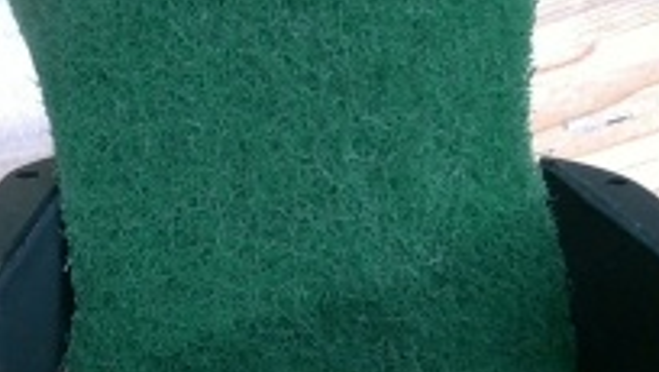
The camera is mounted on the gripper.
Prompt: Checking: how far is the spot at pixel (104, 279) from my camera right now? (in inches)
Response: About 2.7 in.

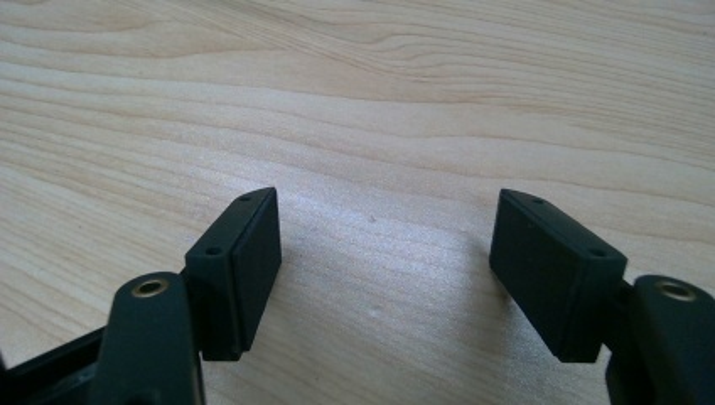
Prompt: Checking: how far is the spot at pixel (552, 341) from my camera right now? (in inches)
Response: About 2.8 in.

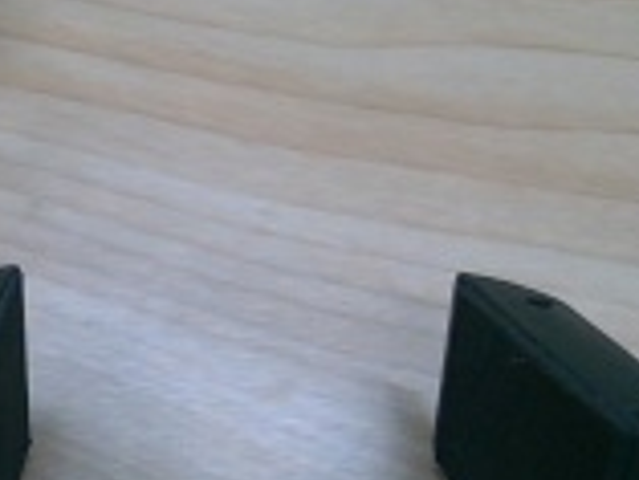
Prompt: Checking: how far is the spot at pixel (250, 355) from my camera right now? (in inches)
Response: About 4.5 in.

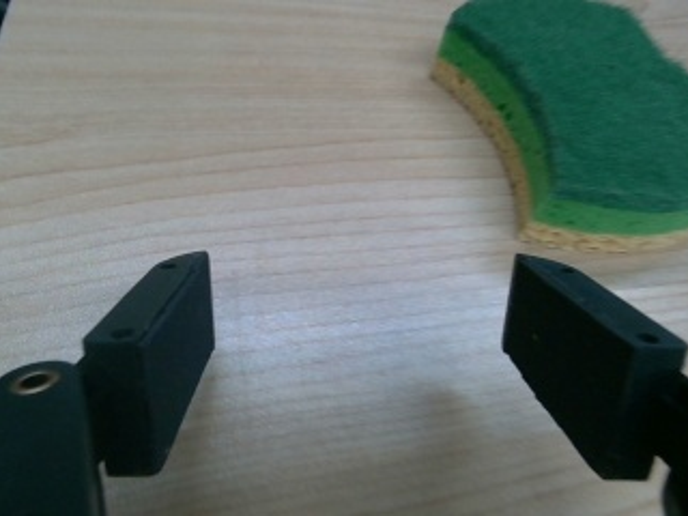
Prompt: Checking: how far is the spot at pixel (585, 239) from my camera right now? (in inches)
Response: About 5.7 in.

